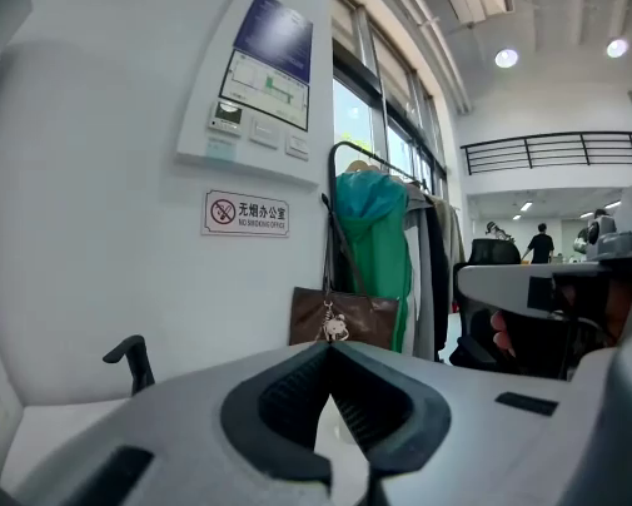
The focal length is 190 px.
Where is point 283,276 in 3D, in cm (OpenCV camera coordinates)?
(-9.9, 7.1, 56.9)

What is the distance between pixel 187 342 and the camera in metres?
0.387

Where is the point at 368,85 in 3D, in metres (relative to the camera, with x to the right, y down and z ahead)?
(0.448, -1.477, 1.294)

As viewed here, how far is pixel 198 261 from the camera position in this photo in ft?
1.361

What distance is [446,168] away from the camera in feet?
10.033

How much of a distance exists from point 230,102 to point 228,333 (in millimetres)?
609

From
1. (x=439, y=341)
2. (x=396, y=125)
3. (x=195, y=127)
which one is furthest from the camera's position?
(x=396, y=125)

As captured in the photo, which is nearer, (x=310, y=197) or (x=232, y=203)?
(x=232, y=203)

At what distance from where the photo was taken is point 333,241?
641 millimetres

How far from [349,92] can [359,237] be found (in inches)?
58.27

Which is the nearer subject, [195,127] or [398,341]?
[195,127]

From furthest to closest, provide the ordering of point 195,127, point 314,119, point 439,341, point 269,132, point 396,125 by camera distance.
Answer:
point 396,125
point 439,341
point 314,119
point 269,132
point 195,127

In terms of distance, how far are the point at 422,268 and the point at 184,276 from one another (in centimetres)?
71.0

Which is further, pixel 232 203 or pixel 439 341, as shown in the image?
pixel 439 341

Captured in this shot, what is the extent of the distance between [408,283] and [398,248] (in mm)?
129

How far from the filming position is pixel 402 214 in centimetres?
62.4

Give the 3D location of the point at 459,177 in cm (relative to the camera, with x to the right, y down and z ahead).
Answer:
(275.9, -146.2, 292.3)

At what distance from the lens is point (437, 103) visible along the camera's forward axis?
297.9cm

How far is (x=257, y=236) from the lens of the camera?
0.514 metres

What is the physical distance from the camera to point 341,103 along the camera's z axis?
4.095ft

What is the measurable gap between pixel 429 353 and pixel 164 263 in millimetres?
837

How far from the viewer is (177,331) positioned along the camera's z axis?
374 millimetres

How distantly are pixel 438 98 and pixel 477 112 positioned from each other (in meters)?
1.338
